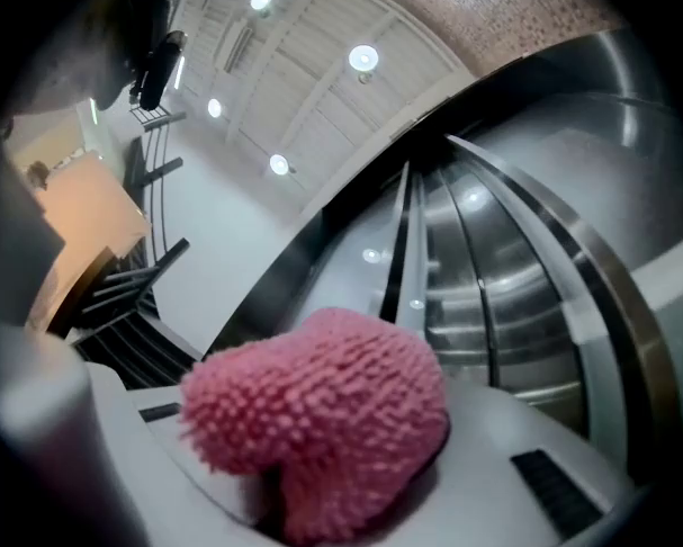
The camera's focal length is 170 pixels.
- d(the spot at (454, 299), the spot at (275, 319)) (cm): 82.2
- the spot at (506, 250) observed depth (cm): 18.2
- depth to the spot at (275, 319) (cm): 83.1
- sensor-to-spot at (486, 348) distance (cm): 13.9
